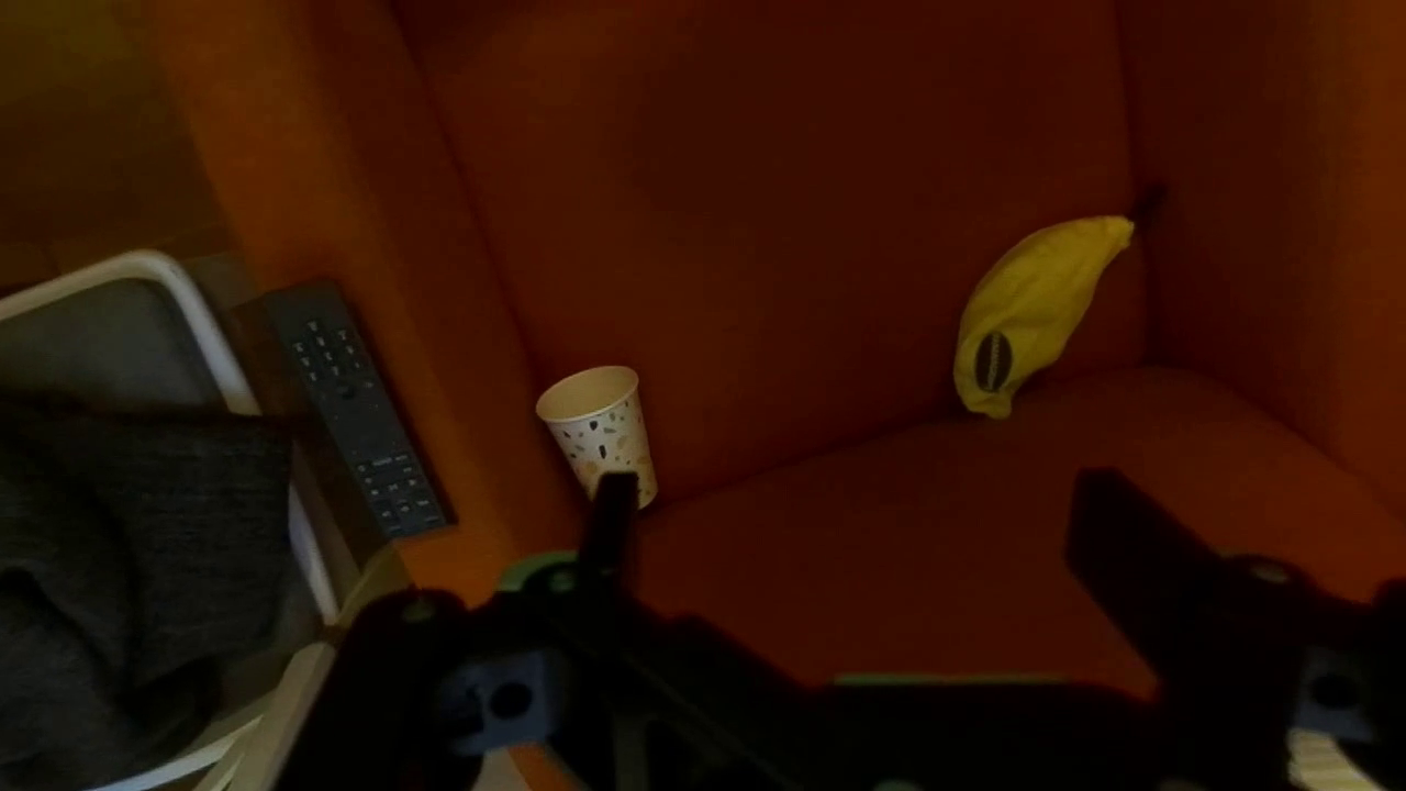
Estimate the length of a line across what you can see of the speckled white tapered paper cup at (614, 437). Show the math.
Actual size: about 7.2 cm
Edges: (560, 447), (645, 433)
Size in pixels = sqrt((645 - 560)^2 + (447 - 433)^2) = 86 px
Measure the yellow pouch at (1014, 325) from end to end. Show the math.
Actual size: about 18.6 cm
Edges: (966, 405), (1080, 220)
Size in pixels = sqrt((1080 - 966)^2 + (405 - 220)^2) = 217 px
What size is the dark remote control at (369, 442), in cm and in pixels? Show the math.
Actual size: about 17.3 cm
Edges: (295, 287), (414, 534)
Size in pixels = sqrt((414 - 295)^2 + (534 - 287)^2) = 274 px
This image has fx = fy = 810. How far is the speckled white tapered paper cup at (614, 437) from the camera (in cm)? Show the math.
Depth = focal length * actual size / size in pixels = 810 * 7.2 / 86 = 67.8 cm
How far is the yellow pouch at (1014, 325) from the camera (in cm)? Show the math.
Depth = focal length * actual size / size in pixels = 810 * 18.6 / 217 = 69.4 cm
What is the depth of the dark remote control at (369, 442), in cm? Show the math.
Depth = focal length * actual size / size in pixels = 810 * 17.3 / 274 = 51.1 cm
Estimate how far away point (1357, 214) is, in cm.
53.5
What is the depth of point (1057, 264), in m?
0.679
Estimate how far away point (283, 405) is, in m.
0.764
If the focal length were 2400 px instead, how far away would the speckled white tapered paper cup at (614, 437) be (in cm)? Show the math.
Depth = focal length * actual size / size in pixels = 2400 * 7.2 / 86 = 200.9 cm
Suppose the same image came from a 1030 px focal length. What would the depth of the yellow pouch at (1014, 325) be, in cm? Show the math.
Depth = focal length * actual size / size in pixels = 1030 * 18.6 / 217 = 88.3 cm
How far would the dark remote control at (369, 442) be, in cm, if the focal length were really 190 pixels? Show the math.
Depth = focal length * actual size / size in pixels = 190 * 17.3 / 274 = 12.0 cm
